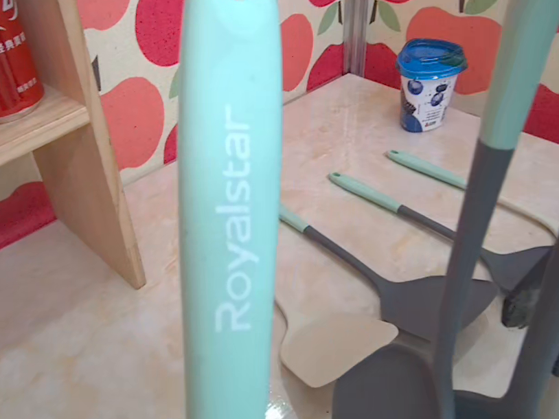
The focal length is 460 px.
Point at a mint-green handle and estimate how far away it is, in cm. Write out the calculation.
Location: (230, 117)
Edge pixels: (180, 248), (275, 250)
Span in the image = √((275 - 180)² + (250 - 248)²) = 95 px
Real span ≈ 1.5 cm
Depth = focal length × real span / span in the image = 460 × 1.5 / 95 = 7.3 cm
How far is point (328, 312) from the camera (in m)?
0.468
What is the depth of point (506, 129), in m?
0.133
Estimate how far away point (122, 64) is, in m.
0.648
